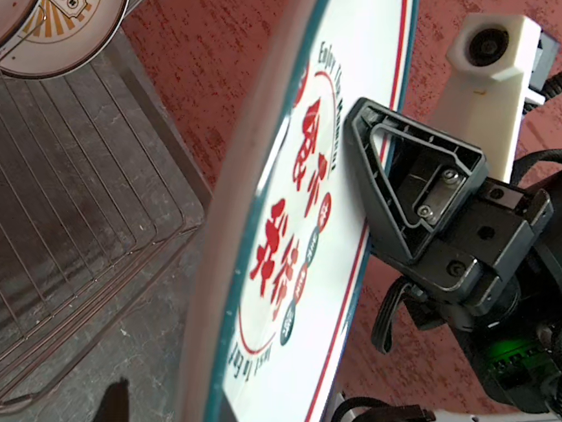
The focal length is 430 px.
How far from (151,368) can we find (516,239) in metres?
0.30

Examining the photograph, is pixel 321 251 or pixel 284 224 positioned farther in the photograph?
pixel 321 251

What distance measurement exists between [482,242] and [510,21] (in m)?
0.11

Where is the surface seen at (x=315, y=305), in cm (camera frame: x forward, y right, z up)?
(19.8, 1.2, -3.6)

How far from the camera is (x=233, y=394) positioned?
0.13 meters

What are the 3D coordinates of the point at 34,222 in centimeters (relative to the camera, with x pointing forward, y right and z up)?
(33.9, -21.1, -1.2)

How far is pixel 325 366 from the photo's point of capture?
0.22 m

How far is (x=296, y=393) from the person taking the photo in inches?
7.50

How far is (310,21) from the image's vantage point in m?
0.07

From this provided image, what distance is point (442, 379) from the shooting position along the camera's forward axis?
0.80 metres

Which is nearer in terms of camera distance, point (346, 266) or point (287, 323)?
point (287, 323)

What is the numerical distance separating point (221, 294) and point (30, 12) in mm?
271

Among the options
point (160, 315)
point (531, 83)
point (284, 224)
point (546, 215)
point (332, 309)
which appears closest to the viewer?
point (284, 224)

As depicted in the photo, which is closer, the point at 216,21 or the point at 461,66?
the point at 461,66

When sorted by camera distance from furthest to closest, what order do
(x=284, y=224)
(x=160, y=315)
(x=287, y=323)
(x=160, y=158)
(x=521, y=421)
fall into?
(x=160, y=158)
(x=521, y=421)
(x=160, y=315)
(x=287, y=323)
(x=284, y=224)

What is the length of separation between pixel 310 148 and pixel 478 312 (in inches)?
5.37

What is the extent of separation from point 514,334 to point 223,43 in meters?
0.66

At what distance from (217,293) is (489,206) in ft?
0.69

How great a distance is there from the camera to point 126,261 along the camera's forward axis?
438 mm

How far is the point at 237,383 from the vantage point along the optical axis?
128 mm

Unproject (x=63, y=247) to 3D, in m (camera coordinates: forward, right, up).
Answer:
(0.363, -0.194, -0.033)

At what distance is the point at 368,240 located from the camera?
247 mm

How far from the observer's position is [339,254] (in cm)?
21.3
